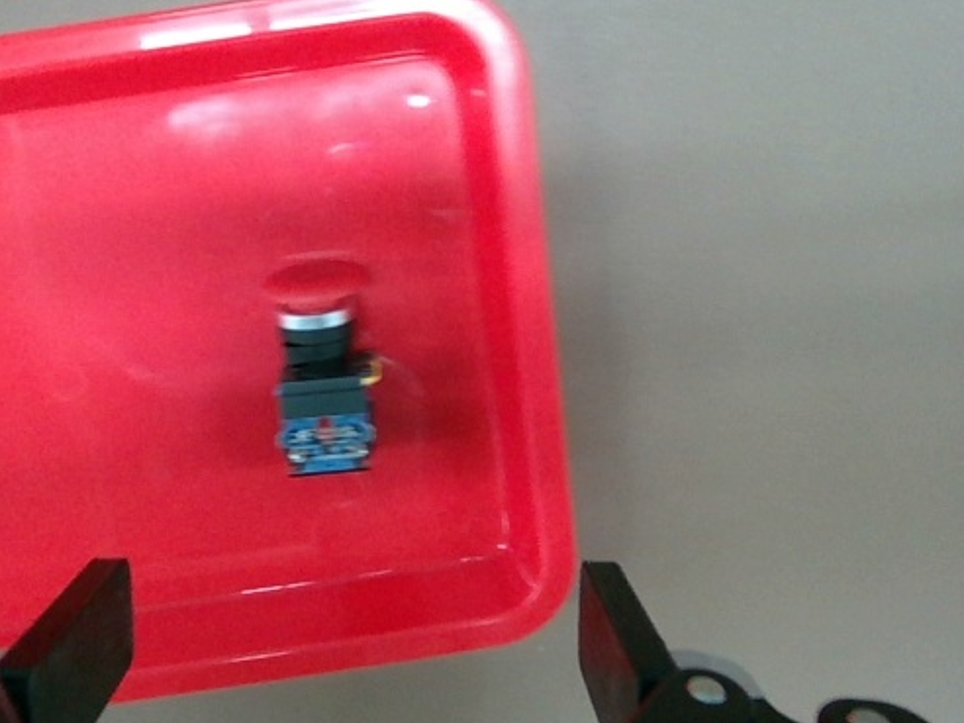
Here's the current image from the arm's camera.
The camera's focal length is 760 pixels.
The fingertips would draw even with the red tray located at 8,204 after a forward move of 13.5 centimetres.
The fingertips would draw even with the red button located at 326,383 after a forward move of 12.1 centimetres.
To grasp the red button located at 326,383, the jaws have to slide left.
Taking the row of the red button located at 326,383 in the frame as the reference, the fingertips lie below it.
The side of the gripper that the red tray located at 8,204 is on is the left.
